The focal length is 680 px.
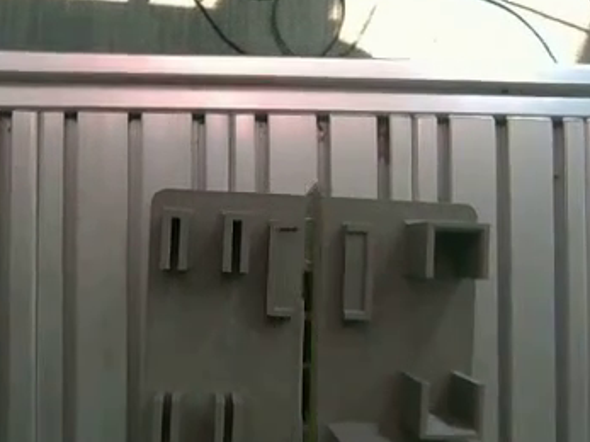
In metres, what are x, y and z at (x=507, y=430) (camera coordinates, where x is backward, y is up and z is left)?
(-0.443, -0.137, -0.138)

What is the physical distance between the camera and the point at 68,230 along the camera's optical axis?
413mm

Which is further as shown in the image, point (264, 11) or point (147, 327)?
point (264, 11)

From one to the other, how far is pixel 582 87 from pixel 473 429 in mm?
238

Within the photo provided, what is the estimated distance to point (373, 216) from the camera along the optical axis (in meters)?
0.428

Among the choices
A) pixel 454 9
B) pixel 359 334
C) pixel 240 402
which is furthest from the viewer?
pixel 454 9

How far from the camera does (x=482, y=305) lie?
0.444 meters

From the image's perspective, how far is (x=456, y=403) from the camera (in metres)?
0.416

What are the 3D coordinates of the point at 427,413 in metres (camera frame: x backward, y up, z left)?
(-0.392, -0.112, -0.076)

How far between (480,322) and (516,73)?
0.542 ft

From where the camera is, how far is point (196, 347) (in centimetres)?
41.1

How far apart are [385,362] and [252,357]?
0.274 feet

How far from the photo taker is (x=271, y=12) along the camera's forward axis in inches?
50.59

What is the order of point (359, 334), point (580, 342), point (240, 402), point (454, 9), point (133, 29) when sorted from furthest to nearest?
point (454, 9) → point (133, 29) → point (580, 342) → point (359, 334) → point (240, 402)

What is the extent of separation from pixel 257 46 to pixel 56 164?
0.919m

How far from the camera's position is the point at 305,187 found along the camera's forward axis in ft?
1.417

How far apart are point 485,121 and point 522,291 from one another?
0.375ft

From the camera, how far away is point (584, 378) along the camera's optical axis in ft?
1.481

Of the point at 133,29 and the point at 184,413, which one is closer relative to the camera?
the point at 184,413

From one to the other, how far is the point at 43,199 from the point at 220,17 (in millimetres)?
938

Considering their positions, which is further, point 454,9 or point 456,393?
point 454,9

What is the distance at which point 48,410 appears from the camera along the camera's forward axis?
0.404m

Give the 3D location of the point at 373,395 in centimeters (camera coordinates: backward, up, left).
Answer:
(-42.4, -10.9, -4.9)
